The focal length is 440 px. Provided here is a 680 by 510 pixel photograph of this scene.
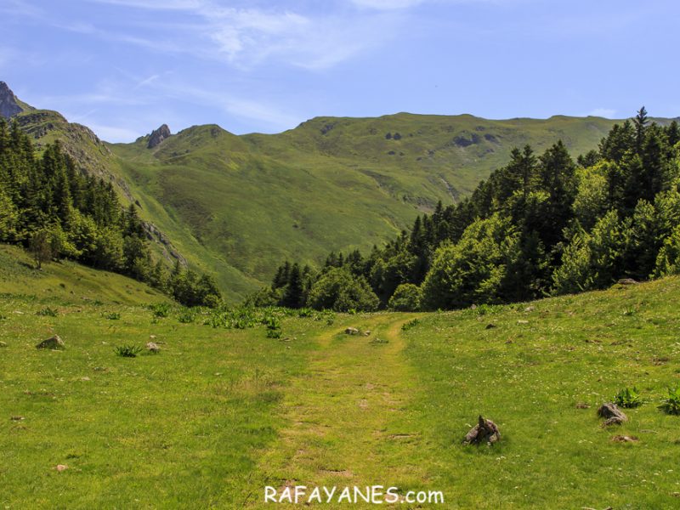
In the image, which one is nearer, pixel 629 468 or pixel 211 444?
pixel 629 468

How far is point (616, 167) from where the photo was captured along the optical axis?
78.1 m

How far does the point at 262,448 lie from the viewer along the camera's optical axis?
639 inches

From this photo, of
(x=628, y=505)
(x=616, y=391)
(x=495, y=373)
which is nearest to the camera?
(x=628, y=505)

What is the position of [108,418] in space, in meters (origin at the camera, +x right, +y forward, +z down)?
(-9.15, 17.76, 6.48)

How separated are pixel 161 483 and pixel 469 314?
4272 centimetres

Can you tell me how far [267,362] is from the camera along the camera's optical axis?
1243 inches

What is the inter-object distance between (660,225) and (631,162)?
739 inches

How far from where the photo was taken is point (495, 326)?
4007 cm

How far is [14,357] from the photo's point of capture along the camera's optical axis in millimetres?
25060

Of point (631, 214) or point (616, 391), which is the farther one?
point (631, 214)

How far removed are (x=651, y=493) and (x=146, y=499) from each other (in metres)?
13.2

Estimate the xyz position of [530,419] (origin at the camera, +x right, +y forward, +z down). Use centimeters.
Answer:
(788, 1788, 679)

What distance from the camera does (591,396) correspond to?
1922 cm

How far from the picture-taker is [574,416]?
17.3 metres

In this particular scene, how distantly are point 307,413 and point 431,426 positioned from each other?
5.90 m

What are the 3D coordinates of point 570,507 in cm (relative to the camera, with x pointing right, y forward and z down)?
(595, 1114, 652)

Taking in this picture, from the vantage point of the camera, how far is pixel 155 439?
16086 millimetres

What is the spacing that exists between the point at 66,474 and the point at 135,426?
4123 mm

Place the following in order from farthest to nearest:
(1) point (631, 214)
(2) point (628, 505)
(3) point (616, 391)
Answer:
1. (1) point (631, 214)
2. (3) point (616, 391)
3. (2) point (628, 505)

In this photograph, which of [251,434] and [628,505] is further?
[251,434]

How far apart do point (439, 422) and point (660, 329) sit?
725 inches

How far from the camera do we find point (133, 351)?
29418 mm
